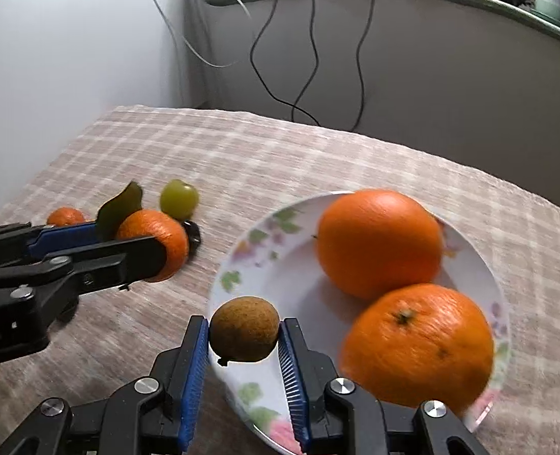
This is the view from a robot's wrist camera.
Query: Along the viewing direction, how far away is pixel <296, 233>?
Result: 20.8 cm.
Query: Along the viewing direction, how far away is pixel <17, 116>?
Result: 30.3 cm.
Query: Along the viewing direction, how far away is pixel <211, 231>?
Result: 24.5 cm.
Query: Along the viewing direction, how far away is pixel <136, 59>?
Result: 48.3 cm.
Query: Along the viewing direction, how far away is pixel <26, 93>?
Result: 30.4 cm.
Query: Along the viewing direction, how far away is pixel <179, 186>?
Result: 24.6 cm.
